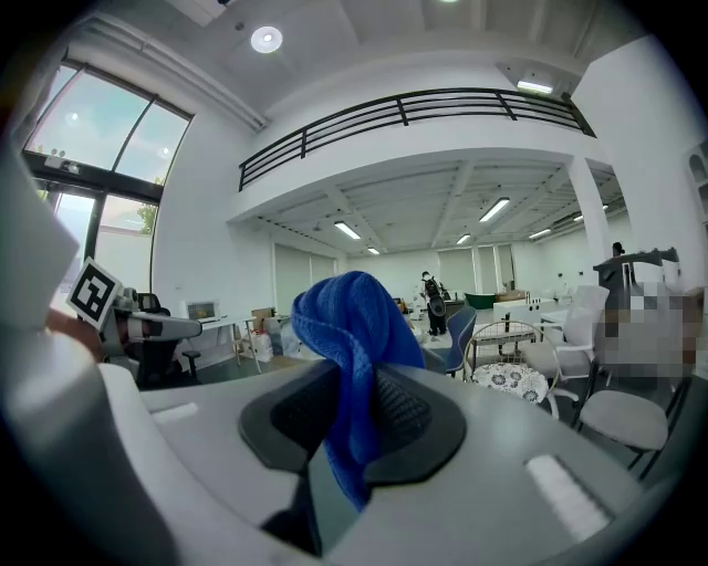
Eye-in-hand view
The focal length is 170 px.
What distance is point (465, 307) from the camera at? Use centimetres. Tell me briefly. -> Along the camera's viewing axis, point (465, 307) is 118.2 centimetres out.
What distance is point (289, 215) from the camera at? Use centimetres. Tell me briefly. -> Along the camera's viewing axis, point (289, 215) is 323.4 centimetres out.
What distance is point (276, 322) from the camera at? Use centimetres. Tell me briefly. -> Along the camera's viewing axis, point (276, 322) is 303.5 centimetres out.
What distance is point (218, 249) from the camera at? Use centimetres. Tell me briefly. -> Along the camera's viewing axis, point (218, 249) is 243.0 centimetres out.
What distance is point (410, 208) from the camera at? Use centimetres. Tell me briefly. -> Along the camera's viewing axis, point (410, 208) is 326.8 centimetres out.
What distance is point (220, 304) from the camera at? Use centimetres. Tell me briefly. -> Along the camera's viewing axis, point (220, 304) is 244.6 centimetres out.
